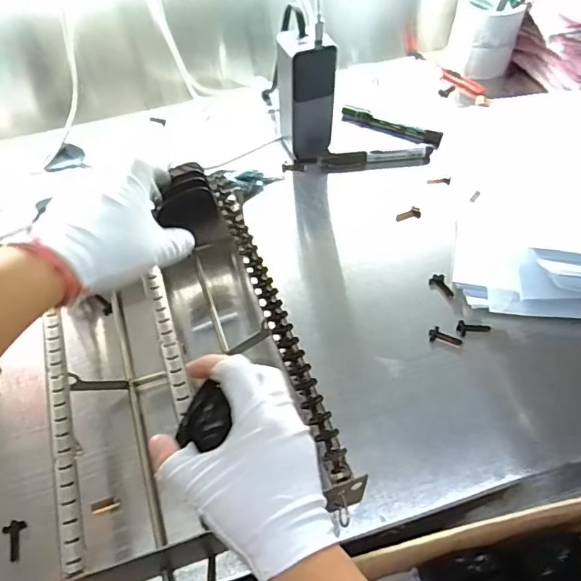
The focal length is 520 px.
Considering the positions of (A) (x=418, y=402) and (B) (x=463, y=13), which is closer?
(A) (x=418, y=402)

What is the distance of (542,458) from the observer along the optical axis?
15.92 inches

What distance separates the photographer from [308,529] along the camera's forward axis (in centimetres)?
27.6

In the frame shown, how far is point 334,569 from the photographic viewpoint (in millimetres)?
262

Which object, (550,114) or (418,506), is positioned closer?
(418,506)

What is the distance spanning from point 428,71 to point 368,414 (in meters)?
0.548

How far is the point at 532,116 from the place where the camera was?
648 mm

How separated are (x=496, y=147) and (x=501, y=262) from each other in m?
0.166

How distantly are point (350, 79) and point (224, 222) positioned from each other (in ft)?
1.305

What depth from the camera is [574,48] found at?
25.69 inches

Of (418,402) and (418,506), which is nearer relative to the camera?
(418,506)

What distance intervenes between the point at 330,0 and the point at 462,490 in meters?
0.811

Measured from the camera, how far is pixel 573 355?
0.483 m

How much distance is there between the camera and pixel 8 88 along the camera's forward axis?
71.4 cm

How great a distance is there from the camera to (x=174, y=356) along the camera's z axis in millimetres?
398

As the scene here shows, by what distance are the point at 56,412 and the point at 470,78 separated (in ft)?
2.262

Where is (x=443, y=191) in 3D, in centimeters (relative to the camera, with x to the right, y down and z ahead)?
(17.7, -11.5, 60.4)

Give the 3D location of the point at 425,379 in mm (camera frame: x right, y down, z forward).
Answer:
(120, 79, 458)

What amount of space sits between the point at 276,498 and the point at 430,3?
795 millimetres

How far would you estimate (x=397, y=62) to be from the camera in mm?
783

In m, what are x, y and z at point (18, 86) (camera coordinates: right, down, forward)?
(-0.389, -0.291, 0.741)

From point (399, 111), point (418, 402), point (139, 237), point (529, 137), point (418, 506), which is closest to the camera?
point (139, 237)

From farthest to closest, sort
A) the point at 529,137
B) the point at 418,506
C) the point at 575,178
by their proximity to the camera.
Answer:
the point at 529,137
the point at 575,178
the point at 418,506
